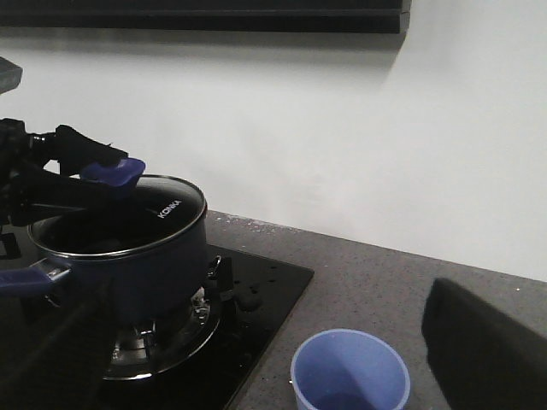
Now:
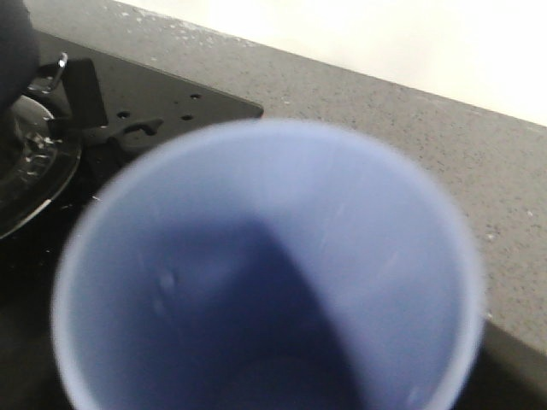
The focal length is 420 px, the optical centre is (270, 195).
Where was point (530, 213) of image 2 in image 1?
hidden
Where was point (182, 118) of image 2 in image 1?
[269, 281]
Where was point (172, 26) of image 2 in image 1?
[249, 223]
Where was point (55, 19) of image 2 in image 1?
hidden
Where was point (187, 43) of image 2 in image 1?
[260, 234]
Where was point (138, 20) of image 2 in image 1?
[228, 221]
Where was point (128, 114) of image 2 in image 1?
[239, 282]
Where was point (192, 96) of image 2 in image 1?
[272, 268]
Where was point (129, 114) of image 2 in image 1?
[240, 281]
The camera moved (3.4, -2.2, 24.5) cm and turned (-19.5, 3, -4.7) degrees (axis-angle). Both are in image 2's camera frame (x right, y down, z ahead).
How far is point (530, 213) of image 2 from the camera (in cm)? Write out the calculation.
Same point in image 1: hidden, so can't triangulate
Estimated depth: about 29.1 cm
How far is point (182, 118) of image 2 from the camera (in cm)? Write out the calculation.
Same point in image 1: (269, 281)
Lens distortion: small
With the camera's turn undone = (269, 281) rotated by (19.5, -3, 4.7) degrees = (246, 135)
Parallax in x = 246 - 182 = 64 px
Pixels from centre = 246 - 270 = -24 px
Depth = (focal length * move right - pixels from centre * move ahead) / parallax = (420 * 3.4 - (-24) * 24.5) / 64 = (1428 - (-588)) / 64 = 2016 / 64 = 31.5 cm
